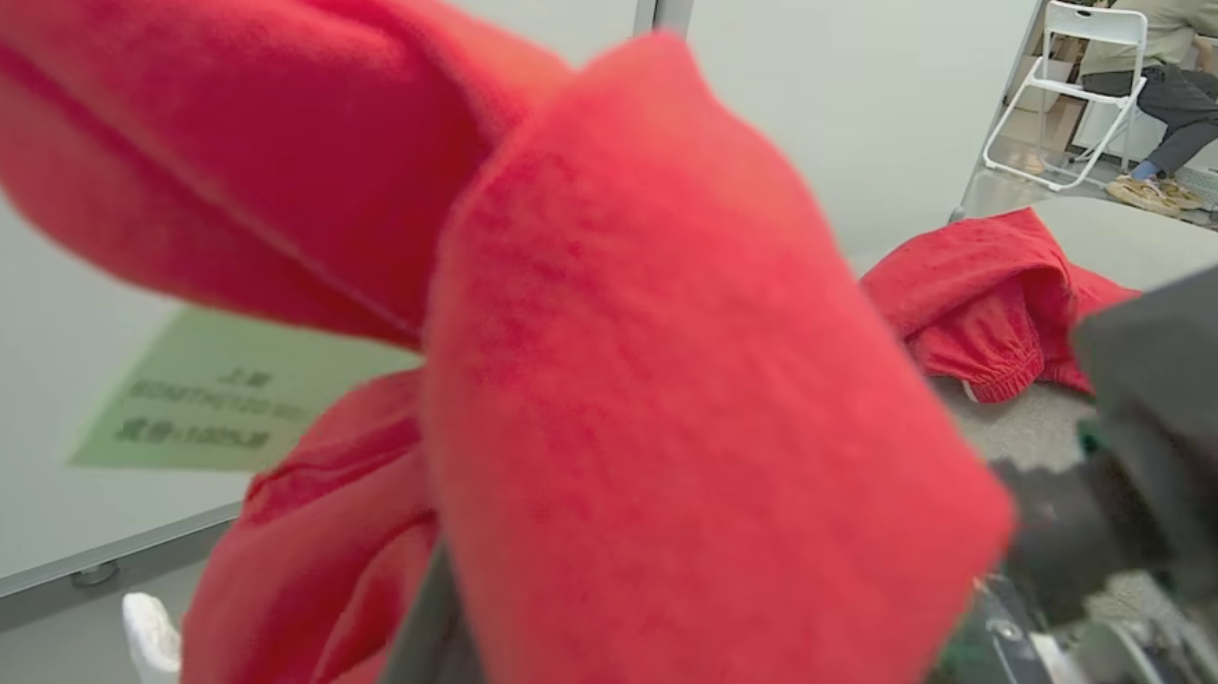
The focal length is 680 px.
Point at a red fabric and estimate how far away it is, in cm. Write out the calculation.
Pixel: (980, 295)
Edge pixels: (944, 375), (1052, 239)
Apparent size = √((1052 − 944)² + (375 − 239)²) = 174 px
Real size ≈ 11.2 cm
Depth = focal length × real size ÷ apparent size = 680 × 11.2 ÷ 174 = 43.8 cm
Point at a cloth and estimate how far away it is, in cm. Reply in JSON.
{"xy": [1177, 97], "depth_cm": 261.0}
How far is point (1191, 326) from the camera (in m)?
0.07
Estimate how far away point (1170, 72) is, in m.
2.62
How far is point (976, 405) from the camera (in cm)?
46.4
